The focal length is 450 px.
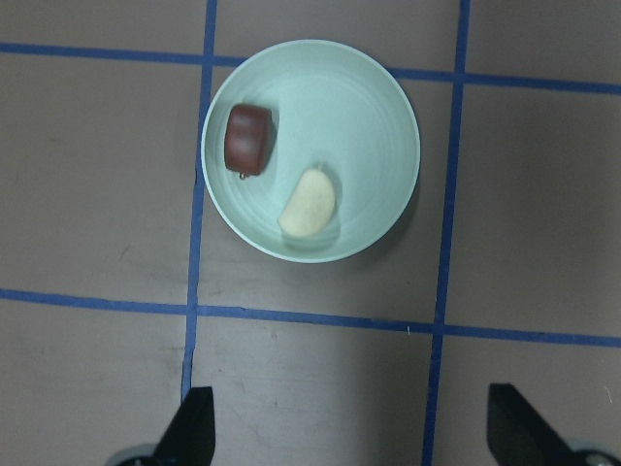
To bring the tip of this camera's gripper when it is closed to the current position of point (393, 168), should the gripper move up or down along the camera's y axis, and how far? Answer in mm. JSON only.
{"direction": "up", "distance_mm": 119}

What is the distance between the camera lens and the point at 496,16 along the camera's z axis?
0.42m

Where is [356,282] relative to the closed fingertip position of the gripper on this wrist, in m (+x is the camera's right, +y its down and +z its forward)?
(0.029, -0.010, 0.277)

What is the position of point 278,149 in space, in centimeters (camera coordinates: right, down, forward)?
(-3.4, -8.0, 43.2)

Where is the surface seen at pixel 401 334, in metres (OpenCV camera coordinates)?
(0.084, 0.100, 0.438)

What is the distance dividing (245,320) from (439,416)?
21.2 centimetres

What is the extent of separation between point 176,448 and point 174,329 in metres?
0.35

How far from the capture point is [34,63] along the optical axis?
436 millimetres

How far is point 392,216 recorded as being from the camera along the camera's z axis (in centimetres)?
41.5

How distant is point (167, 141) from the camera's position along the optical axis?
1.430 feet

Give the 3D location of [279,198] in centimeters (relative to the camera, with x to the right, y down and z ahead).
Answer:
(-3.4, -3.3, 43.5)

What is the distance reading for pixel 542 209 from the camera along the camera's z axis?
1.412ft

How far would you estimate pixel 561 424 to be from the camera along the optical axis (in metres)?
0.44

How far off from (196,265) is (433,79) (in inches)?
11.44

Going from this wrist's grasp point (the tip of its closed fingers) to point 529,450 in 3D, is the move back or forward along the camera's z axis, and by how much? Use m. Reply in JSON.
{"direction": "back", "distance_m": 0.043}

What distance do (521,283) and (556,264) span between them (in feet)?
0.12

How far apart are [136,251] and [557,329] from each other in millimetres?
417

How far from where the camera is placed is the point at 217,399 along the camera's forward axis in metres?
0.44

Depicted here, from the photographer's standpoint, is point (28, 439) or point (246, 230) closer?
point (246, 230)

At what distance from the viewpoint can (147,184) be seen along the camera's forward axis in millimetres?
438

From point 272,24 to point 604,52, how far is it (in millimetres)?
316

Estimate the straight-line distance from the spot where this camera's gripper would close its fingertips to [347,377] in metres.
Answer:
0.29

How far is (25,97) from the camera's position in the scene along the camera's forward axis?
43.7cm
